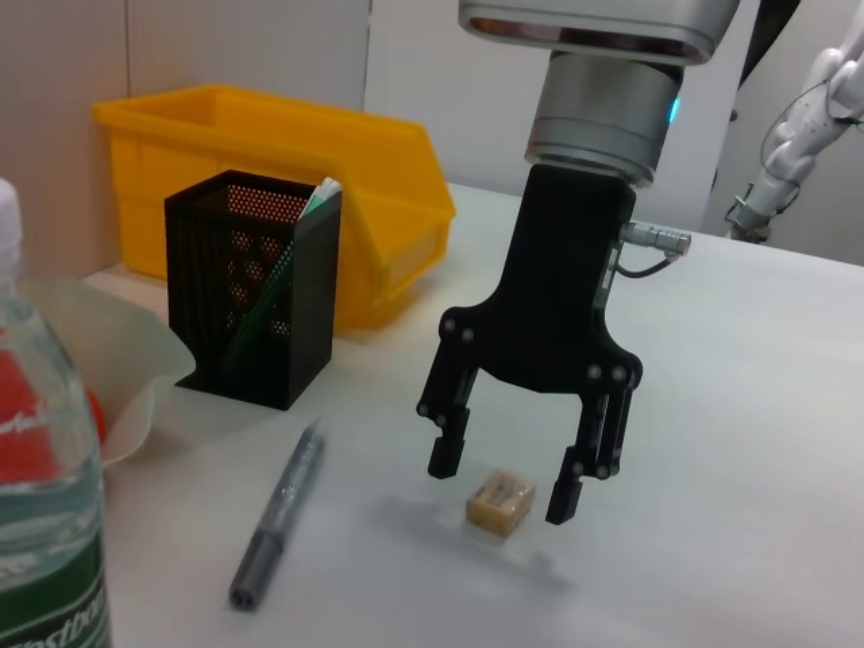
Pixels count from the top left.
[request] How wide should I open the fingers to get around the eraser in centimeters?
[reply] 2.6 cm
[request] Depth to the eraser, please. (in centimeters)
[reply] 38.1 cm
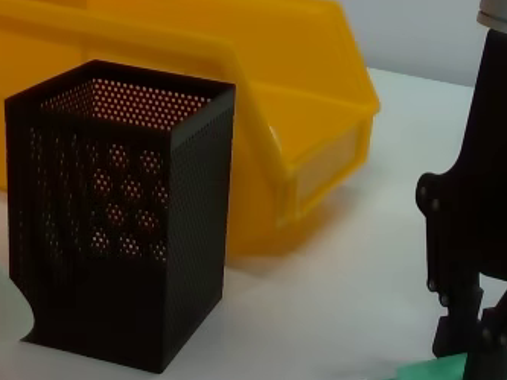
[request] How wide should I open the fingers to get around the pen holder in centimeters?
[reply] 9.7 cm
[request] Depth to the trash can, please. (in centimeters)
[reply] 45.7 cm
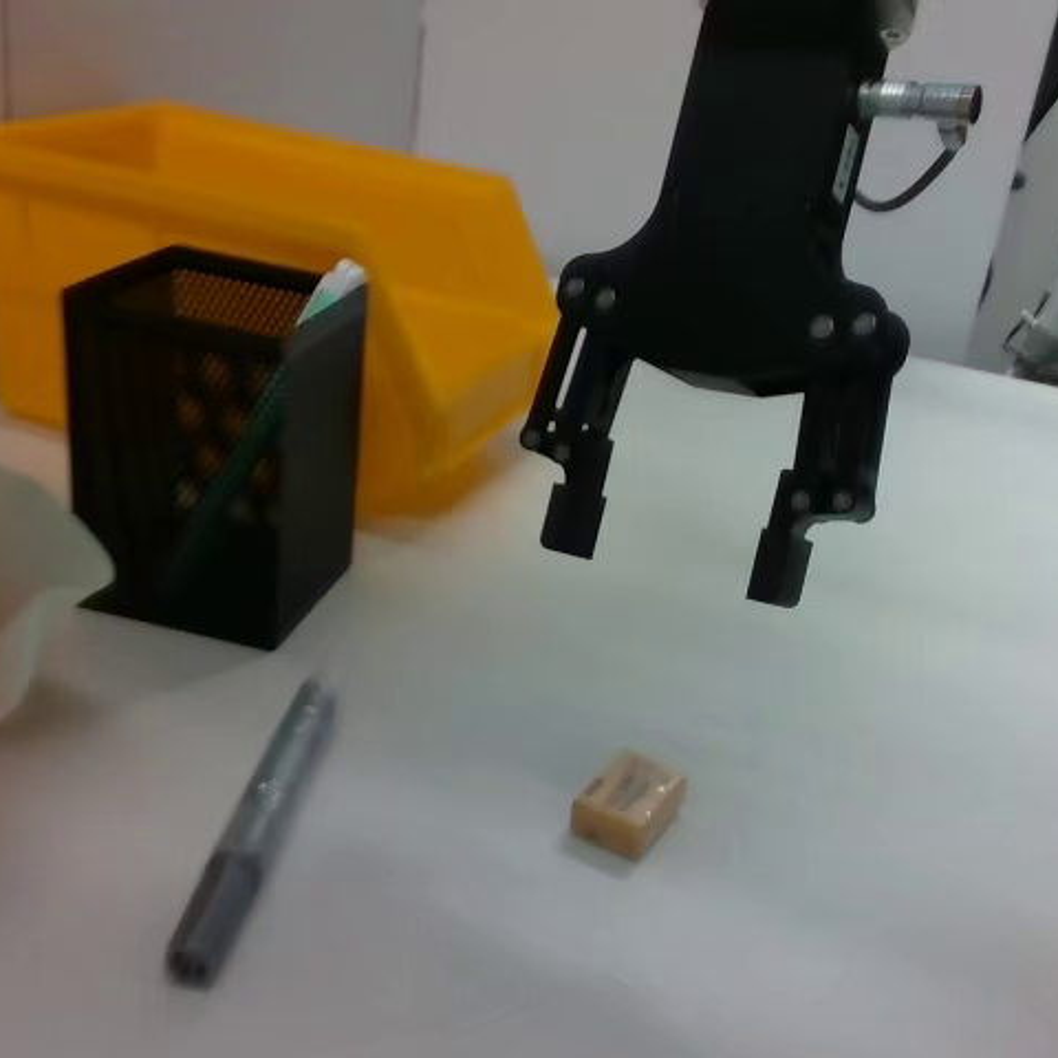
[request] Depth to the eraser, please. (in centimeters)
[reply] 37.4 cm
